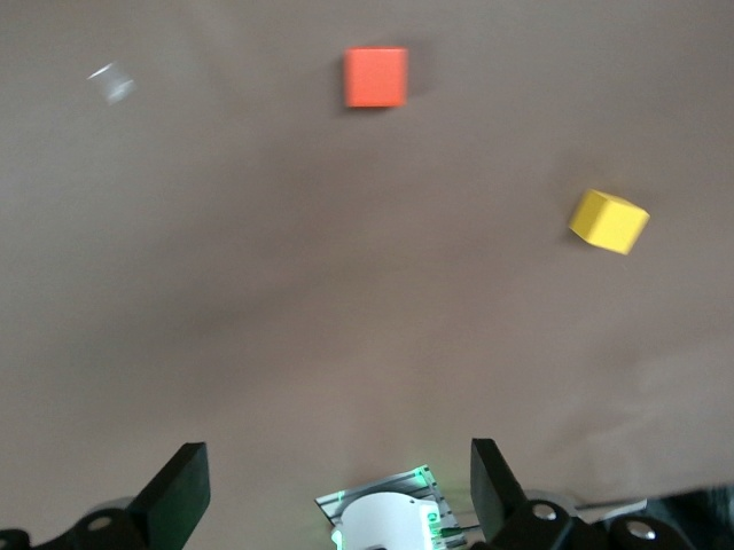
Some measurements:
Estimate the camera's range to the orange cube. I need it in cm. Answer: 41 cm
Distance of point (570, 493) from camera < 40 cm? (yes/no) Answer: no
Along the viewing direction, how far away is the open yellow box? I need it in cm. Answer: not found
